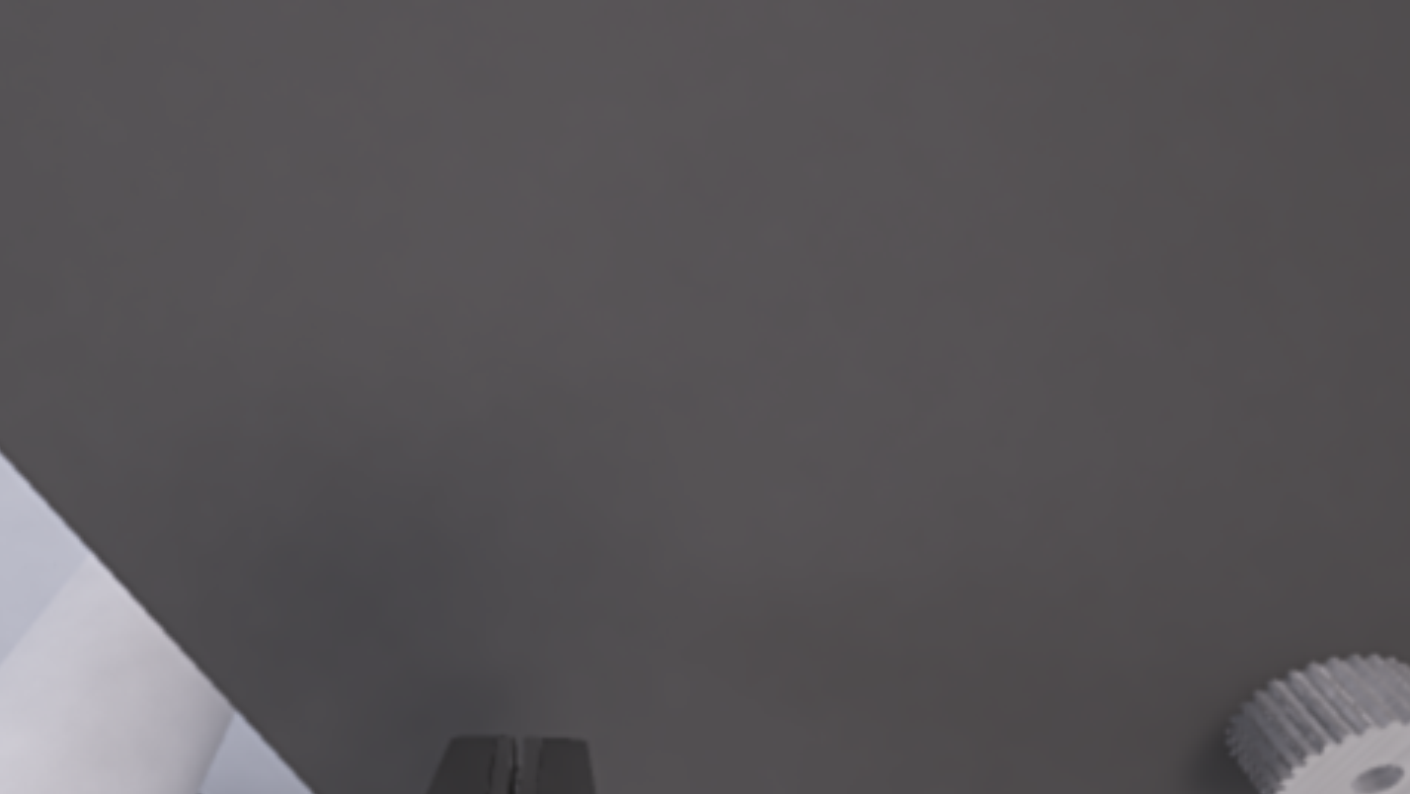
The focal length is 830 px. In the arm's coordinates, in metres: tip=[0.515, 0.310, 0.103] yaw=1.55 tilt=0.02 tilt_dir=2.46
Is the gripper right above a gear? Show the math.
Gear: pixel (1349, 733)
Going straight down, the gripper lands at: (540, 559)
Offset right in the picture ~ 0.137 m
Offset up in the picture ~ -0.023 m
Picture right, in the arm's axes = (cos(yaw), sin(yaw)) = (cos(1.55), sin(1.55)) = (0.021, 1.000)
Picture up, in the arm's axes = (-sin(yaw), cos(yaw)) = (-1.000, 0.021)
Move = offset right * picture right + offset up * picture up = 0.137 * (0.021, 1.000) + (-0.023) * (-1.000, 0.021) = (0.026, 0.137) m
New position = tip + move = (0.515, 0.310) + (0.026, 0.137) = (0.541, 0.447) m
Length of the move = sqrt(0.026**2 + 0.137**2) = 0.139 m
Lined up (within 0.02 m)? 0.139 >= 0.02, so no
